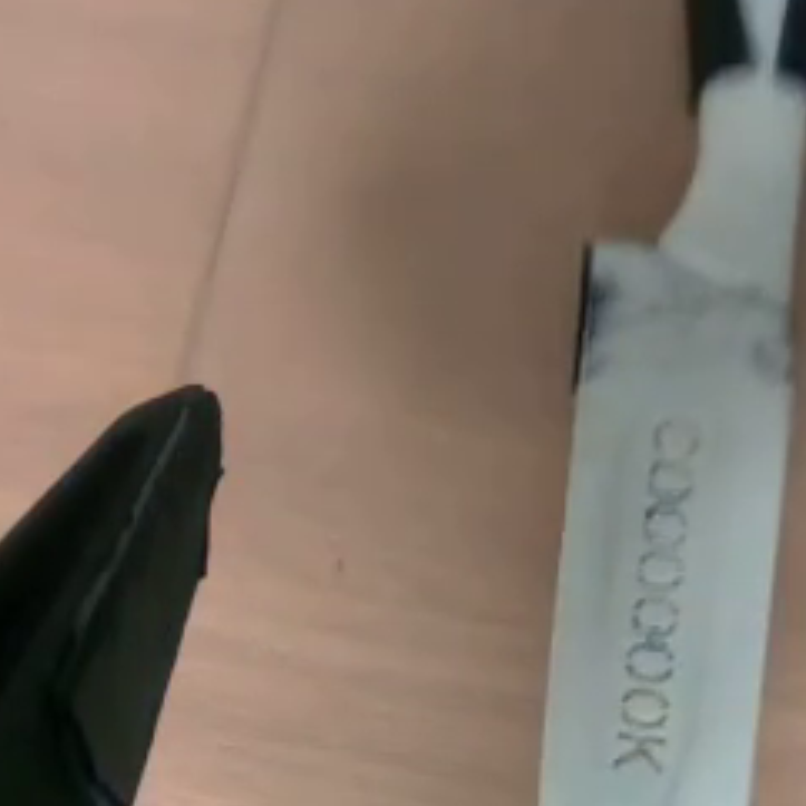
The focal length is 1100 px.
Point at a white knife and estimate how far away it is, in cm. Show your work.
Pixel: (687, 386)
Edges: (577, 427), (784, 447)
Apparent size = √((784 - 577)² + (447 - 427)²) = 208 px
Actual size ≈ 4.1 cm
Depth = focal length · actual size / apparent size = 1100 · 4.1 / 208 = 21.7 cm
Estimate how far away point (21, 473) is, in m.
0.229
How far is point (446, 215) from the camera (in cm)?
23.8
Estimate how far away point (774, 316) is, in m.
0.220
